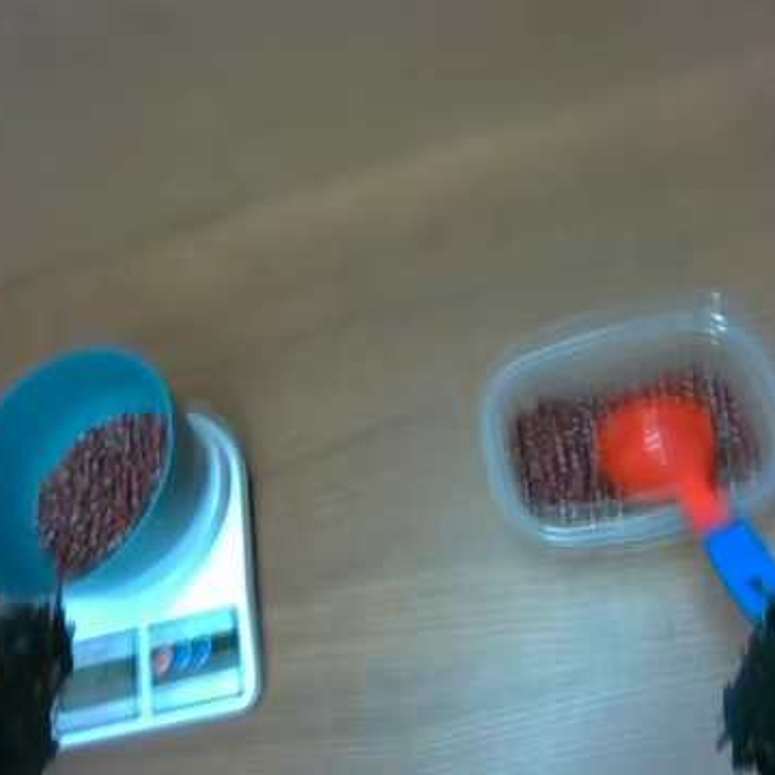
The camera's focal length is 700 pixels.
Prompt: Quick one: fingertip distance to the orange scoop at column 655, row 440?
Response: Approx. 12.5 inches

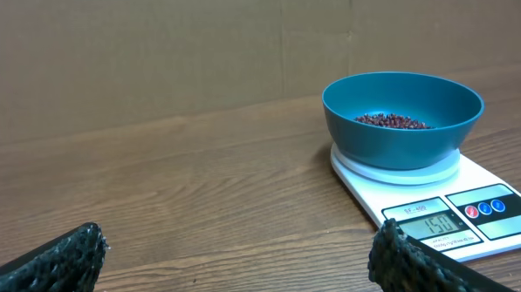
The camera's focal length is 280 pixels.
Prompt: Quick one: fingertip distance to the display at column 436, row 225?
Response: Approx. 10.3 inches

